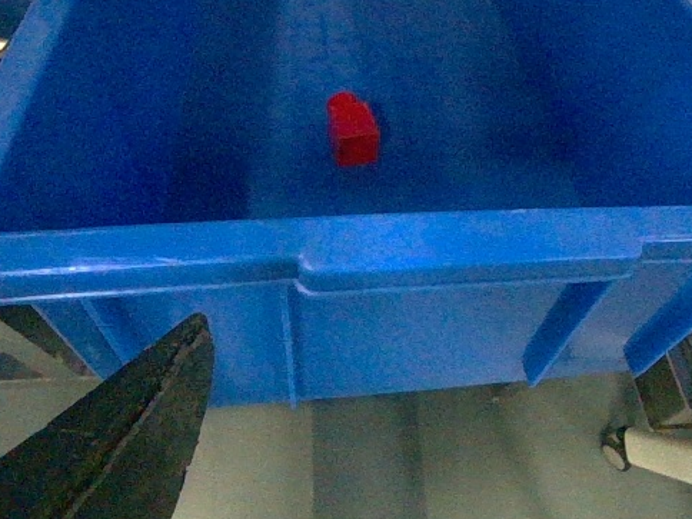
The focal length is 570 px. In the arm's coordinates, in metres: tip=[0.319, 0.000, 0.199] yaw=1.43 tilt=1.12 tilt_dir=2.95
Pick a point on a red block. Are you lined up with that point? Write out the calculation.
Red block: at (353, 126)
Going straight down, the gripper lands at: (362, 506)
Error right in the picture ≈ -0.021 m
Error up in the picture ≈ 0.252 m
Picture right, in the arm's axes = (cos(yaw), sin(yaw)) = (cos(1.43), sin(1.43)) = (0.140, 0.990)
Picture up, in the arm's axes = (-sin(yaw), cos(yaw)) = (-0.990, 0.140)
Move = error right · picture right + error up · picture up = -0.021 · (0.140, 0.990) + 0.252 · (-0.990, 0.140) = (-0.252, 0.014) m
New position = tip + move = (0.319, 0.000) + (-0.252, 0.014) = (0.067, 0.014) m
Length of the move = √((-0.252)² + 0.014²) = 0.252 m
Lined up (within 0.02 m)? 0.252 ≥ 0.02, so no
